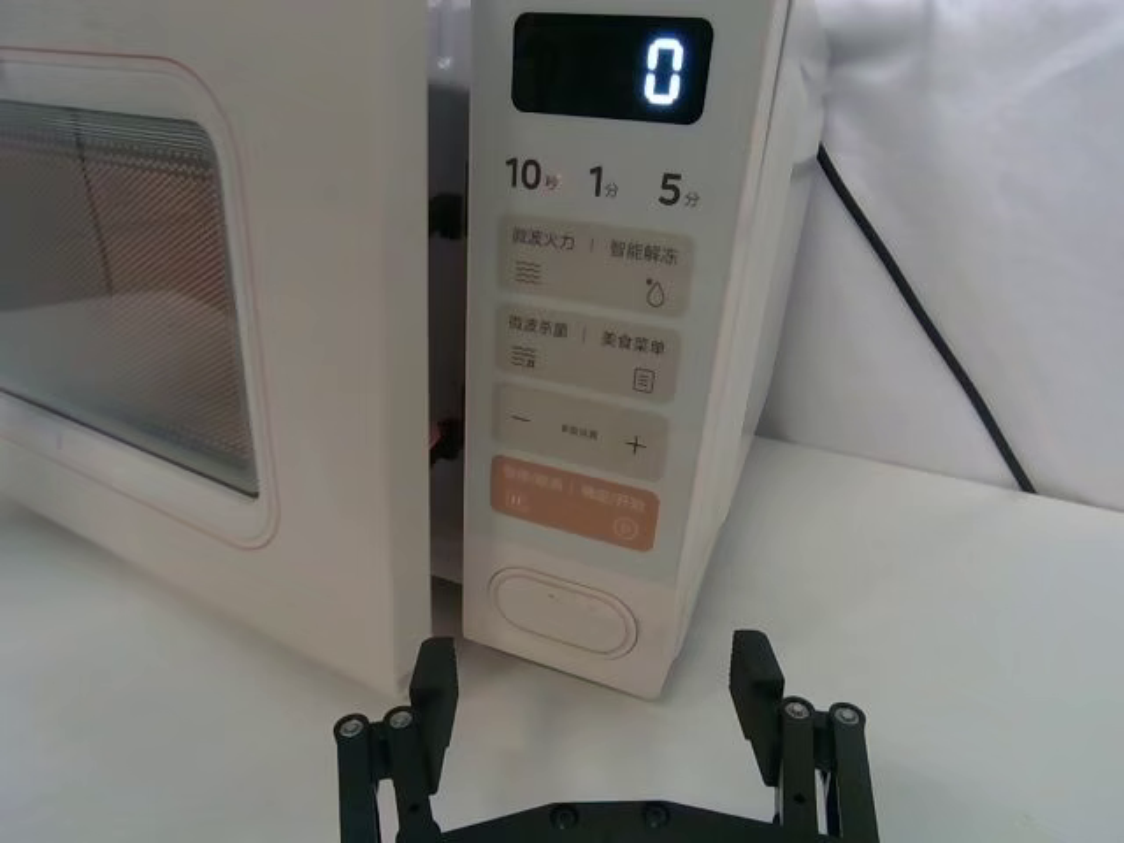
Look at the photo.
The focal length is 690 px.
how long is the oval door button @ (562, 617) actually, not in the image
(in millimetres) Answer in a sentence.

The actual length of the oval door button @ (562, 617) is close to 56 millimetres.

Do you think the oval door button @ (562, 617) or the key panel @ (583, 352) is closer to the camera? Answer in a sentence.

The oval door button @ (562, 617) and the key panel @ (583, 352) differ in depth, and the closer of them is the key panel.

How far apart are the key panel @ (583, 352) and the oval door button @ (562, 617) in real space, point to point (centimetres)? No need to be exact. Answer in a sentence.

In the real scene, the key panel @ (583, 352) and the oval door button @ (562, 617) are separated by 10 centimetres, point to point.

